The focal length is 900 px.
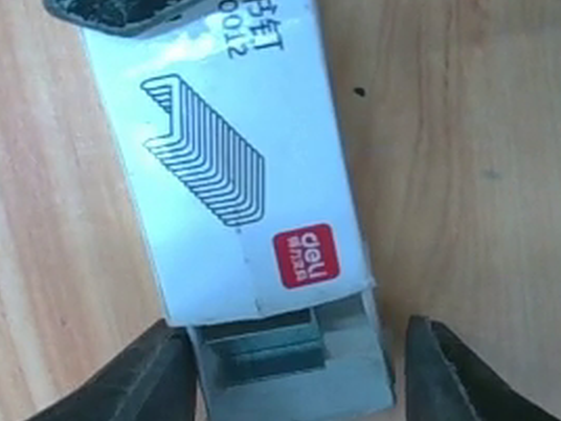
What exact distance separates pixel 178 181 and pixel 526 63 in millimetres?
55

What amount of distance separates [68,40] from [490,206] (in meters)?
0.07

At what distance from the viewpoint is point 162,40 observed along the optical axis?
119 mm

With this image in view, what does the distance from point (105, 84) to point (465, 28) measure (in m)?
0.05

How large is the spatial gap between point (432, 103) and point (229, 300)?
1.68 inches

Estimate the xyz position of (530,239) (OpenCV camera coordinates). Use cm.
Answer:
(4.0, 0.5, 14.4)

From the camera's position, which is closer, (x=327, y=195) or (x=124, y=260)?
(x=327, y=195)

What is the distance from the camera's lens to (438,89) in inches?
5.35

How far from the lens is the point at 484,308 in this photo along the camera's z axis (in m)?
0.15

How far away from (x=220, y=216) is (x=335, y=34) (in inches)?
1.27

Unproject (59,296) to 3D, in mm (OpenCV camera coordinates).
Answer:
(-37, 14, 150)

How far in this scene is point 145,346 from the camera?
128mm

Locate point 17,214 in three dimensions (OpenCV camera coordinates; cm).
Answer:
(-4.2, 0.1, 14.5)

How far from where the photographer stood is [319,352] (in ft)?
0.44

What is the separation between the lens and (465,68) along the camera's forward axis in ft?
0.44

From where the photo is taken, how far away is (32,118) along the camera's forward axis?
139 millimetres

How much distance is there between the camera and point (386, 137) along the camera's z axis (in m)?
0.14

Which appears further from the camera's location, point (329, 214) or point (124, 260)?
point (124, 260)

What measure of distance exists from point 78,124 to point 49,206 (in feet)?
0.05

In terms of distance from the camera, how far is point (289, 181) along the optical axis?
12.5 cm
